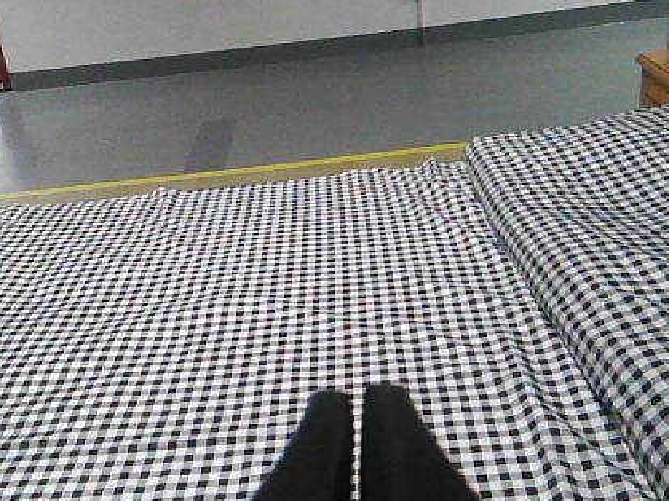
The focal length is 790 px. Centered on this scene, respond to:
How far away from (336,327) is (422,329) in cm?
11.2

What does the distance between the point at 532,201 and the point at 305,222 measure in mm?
382

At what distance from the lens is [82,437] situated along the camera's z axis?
875 mm

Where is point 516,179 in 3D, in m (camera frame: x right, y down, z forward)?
(0.286, -0.112, 1.237)

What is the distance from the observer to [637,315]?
32.51 inches

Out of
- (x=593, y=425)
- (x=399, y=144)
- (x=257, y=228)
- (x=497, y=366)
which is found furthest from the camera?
(x=399, y=144)

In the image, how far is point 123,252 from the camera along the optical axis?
4.300 ft

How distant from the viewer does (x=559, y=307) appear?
924mm

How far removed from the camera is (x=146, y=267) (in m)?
1.248

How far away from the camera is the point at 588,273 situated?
0.921 m

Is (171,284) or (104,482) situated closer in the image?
(104,482)

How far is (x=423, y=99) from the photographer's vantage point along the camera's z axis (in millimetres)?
3721

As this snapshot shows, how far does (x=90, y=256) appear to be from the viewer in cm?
131.4

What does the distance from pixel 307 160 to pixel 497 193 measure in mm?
1978

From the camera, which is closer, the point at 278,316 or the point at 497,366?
the point at 497,366

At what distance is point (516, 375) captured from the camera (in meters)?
0.871

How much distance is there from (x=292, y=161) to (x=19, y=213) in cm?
169.0

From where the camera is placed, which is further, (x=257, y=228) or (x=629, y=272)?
(x=257, y=228)

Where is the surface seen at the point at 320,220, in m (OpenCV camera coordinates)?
(-0.024, -0.049, 1.329)

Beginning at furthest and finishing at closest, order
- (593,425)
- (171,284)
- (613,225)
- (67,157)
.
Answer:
(67,157)
(171,284)
(613,225)
(593,425)

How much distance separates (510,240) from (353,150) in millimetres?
2115

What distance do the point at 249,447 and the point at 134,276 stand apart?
48.0 centimetres

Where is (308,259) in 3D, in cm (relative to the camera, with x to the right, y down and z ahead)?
(-3.9, 1.4, 120.0)
